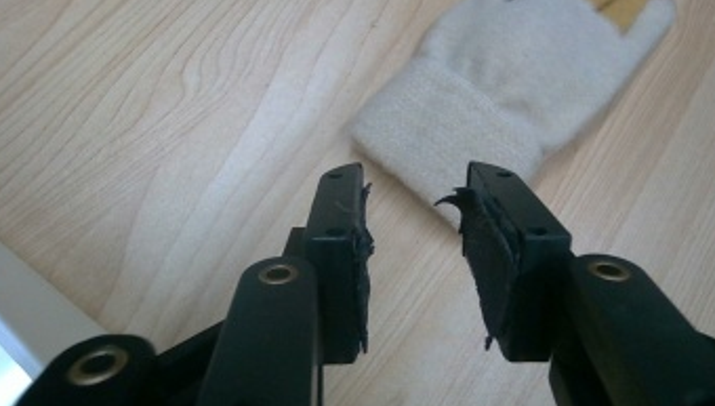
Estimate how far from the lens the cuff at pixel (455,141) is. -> 189 mm
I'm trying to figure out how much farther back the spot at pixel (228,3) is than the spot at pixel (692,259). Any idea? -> 30 mm
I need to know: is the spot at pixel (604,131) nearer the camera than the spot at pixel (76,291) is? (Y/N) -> N
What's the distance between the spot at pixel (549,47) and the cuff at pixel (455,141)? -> 65 mm
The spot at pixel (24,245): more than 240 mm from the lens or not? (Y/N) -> N
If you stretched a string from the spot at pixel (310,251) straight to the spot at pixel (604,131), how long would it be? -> 189 mm
